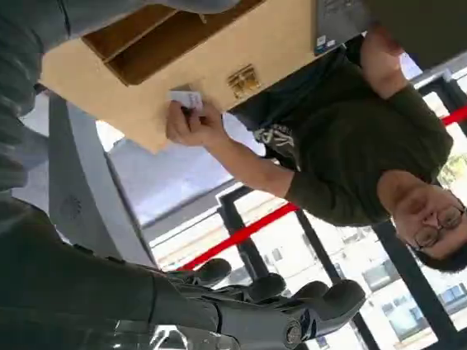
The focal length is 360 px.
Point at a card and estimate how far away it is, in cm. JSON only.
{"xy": [185, 99], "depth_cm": 65.2}
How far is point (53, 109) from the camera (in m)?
1.506
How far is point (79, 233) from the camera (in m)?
1.352
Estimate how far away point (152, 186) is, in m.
3.057
